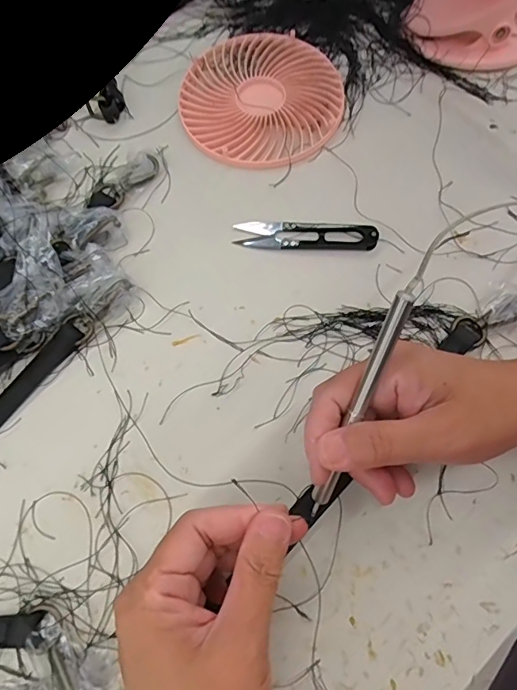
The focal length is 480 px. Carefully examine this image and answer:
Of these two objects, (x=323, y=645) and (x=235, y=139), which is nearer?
(x=323, y=645)

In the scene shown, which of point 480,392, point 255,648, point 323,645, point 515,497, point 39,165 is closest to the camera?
point 255,648

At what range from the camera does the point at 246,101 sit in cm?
38.7

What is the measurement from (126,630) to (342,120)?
37.1 cm

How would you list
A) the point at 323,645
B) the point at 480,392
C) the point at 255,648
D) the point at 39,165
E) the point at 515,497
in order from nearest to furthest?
the point at 255,648
the point at 480,392
the point at 323,645
the point at 515,497
the point at 39,165

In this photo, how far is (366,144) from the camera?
1.230 feet

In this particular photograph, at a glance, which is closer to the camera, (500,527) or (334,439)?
(334,439)

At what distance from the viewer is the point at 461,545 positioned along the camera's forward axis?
273mm

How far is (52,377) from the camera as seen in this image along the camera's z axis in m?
0.315

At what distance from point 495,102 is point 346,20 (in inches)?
5.67

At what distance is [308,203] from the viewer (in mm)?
362

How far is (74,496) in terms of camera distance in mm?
287

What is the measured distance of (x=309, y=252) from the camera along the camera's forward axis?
1.126 feet

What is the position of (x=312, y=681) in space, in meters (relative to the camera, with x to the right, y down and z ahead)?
(0.028, 0.175, 0.249)

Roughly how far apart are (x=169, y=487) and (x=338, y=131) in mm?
297

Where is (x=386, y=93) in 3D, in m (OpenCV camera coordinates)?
(0.103, -0.201, 0.382)

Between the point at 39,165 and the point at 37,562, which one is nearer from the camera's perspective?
the point at 37,562

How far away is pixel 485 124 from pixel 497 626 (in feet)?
1.118

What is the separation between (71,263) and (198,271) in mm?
86

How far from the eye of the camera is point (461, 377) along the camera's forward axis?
0.231 m

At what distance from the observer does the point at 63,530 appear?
11.02 inches

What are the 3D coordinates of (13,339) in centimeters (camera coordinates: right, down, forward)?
(-15.4, -0.3, 30.0)

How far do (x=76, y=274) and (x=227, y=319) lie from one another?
0.106 m
